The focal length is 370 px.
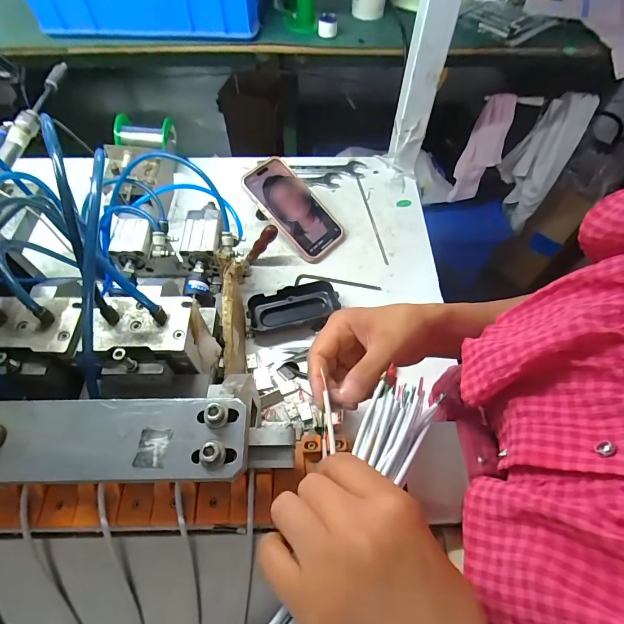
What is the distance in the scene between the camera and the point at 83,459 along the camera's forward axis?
0.612 feet

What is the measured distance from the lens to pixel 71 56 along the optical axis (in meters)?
0.545

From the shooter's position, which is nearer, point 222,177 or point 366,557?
point 366,557

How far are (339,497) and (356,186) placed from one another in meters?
0.505

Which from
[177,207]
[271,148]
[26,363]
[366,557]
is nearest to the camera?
[366,557]

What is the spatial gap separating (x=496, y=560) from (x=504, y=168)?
1016 mm

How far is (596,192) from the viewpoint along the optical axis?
38.92 inches

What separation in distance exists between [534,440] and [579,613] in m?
0.086

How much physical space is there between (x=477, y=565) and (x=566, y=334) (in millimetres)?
140

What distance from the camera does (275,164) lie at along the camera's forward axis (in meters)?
0.515

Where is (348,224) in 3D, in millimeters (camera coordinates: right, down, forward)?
(53, -128, 539)

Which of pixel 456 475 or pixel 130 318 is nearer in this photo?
pixel 130 318

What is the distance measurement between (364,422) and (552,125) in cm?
89.4

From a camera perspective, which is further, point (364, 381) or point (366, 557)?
point (364, 381)

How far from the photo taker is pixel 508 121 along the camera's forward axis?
2.651 feet

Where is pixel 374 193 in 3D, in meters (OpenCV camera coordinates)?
(0.099, -0.188, 0.580)

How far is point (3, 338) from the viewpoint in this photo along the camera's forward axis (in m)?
0.242

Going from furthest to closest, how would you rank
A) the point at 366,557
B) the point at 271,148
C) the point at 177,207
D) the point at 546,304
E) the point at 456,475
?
the point at 271,148 → the point at 177,207 → the point at 456,475 → the point at 546,304 → the point at 366,557

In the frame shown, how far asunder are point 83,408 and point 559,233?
1226mm

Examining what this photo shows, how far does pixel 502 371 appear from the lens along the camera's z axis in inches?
9.35

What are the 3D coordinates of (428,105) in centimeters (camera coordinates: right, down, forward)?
(16.3, -28.8, 51.2)

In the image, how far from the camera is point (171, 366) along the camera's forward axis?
0.259m

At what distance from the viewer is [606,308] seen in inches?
8.24
